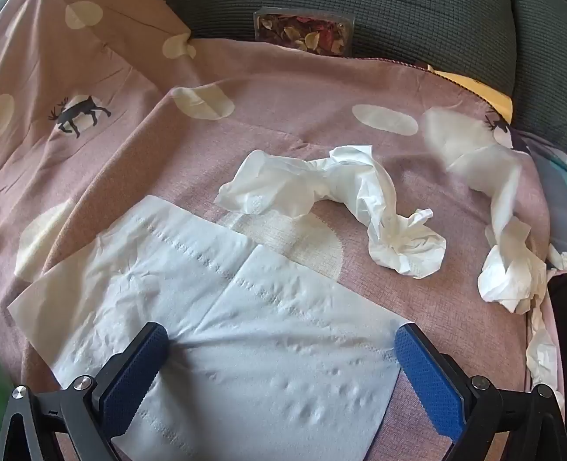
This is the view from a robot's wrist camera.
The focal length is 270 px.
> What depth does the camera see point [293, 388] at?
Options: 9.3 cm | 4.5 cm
9.3 cm
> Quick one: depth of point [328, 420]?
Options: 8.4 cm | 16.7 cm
8.4 cm
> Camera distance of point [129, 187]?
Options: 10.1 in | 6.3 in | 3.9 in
6.3 in
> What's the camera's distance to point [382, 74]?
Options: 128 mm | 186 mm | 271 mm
271 mm
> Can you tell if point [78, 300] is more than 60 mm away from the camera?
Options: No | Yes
Yes
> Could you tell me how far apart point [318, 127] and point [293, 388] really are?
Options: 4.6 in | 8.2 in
8.2 in
